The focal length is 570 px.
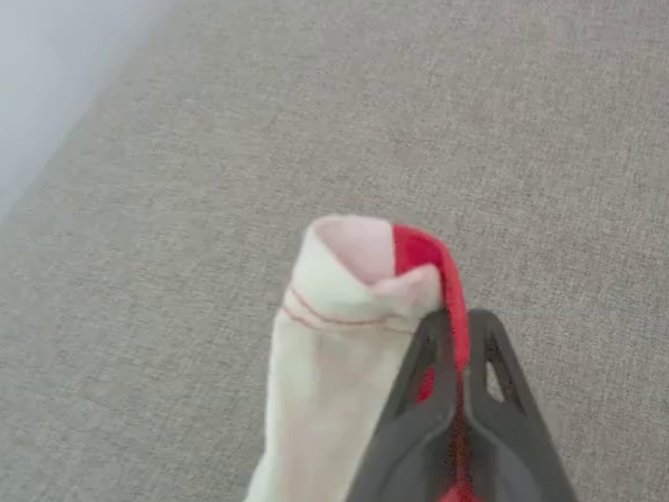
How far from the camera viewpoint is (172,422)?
0.229 meters

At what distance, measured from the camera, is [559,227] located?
0.216m

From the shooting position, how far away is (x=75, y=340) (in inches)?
10.46

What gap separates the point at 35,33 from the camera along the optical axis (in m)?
0.426

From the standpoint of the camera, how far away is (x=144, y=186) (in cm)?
30.1

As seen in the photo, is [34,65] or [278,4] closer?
[278,4]

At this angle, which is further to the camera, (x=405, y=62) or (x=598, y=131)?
(x=405, y=62)

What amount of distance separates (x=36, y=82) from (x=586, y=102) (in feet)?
1.204

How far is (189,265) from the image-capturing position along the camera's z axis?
0.265 m

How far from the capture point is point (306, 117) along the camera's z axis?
29.0 cm

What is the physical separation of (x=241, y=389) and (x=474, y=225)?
0.108m

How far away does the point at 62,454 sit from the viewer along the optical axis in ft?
0.786

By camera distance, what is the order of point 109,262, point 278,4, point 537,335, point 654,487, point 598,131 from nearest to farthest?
point 654,487
point 537,335
point 598,131
point 109,262
point 278,4

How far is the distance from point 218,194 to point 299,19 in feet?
0.395

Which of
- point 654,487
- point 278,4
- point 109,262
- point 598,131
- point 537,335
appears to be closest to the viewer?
point 654,487

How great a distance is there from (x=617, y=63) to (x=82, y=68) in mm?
377

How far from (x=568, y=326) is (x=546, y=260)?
0.028 metres

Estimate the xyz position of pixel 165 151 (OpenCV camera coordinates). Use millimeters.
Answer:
(-81, -49, 310)

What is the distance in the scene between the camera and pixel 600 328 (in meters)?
0.194

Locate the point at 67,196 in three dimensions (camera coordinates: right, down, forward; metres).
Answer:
(-0.128, -0.027, 0.318)

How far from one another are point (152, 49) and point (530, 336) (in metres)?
0.279

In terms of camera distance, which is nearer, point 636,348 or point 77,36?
point 636,348

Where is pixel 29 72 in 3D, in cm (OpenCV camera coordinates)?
(-19.7, -11.8, 43.1)
